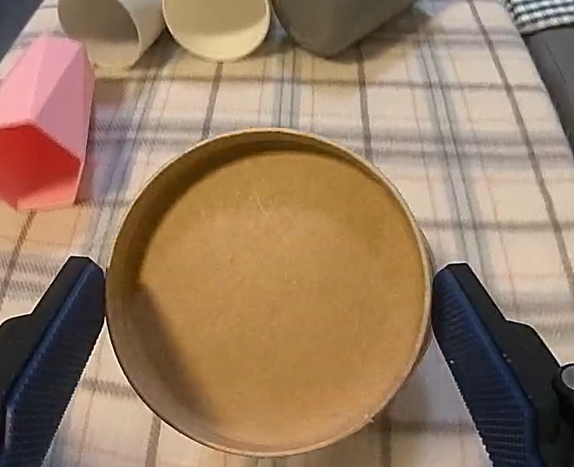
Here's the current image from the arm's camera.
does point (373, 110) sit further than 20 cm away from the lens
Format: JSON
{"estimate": true}

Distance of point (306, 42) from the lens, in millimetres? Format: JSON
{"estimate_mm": 328}

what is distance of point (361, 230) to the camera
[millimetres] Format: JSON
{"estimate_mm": 125}

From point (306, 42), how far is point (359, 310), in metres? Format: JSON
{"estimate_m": 0.252}

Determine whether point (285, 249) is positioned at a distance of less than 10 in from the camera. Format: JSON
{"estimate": true}

